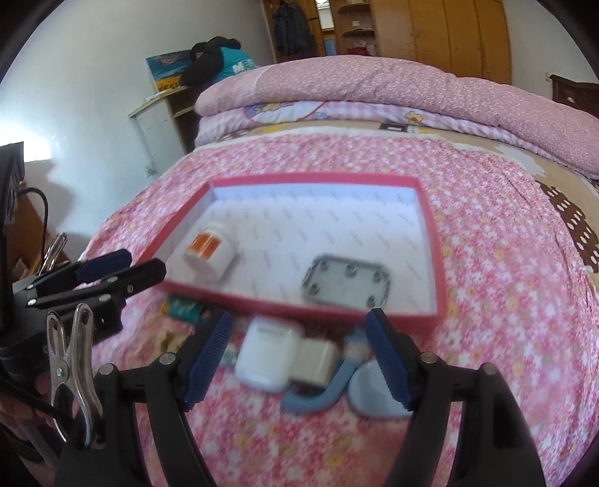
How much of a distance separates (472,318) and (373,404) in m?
0.106

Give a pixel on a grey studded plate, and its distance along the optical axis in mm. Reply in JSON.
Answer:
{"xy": [346, 283], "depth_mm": 178}

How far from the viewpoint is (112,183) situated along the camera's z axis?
1.067 metres

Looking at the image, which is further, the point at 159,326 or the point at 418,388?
the point at 159,326

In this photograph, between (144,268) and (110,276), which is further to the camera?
(144,268)

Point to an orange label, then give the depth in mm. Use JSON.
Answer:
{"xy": [209, 251], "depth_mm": 181}

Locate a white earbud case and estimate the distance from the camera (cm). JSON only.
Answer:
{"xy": [267, 352], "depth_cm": 14.6}

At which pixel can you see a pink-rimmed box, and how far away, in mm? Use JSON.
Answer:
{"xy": [430, 224], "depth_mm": 182}

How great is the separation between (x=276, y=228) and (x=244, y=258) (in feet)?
0.162

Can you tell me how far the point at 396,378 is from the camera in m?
0.071

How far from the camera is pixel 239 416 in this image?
0.130 m

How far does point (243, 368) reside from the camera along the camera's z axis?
14.2 cm

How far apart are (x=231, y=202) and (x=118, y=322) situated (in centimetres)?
24.1

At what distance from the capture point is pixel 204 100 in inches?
26.41

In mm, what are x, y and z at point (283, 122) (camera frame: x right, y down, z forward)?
(-50, -406, 637)

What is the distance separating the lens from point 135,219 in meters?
0.342

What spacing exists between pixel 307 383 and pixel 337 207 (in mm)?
190

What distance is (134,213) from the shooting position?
14.02 inches

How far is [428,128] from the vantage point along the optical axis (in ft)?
1.628

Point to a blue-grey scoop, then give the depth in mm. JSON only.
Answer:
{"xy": [359, 389], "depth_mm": 124}

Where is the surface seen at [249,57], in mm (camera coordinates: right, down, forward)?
(-333, -1277, 1078)

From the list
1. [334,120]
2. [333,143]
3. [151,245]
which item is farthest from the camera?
[334,120]
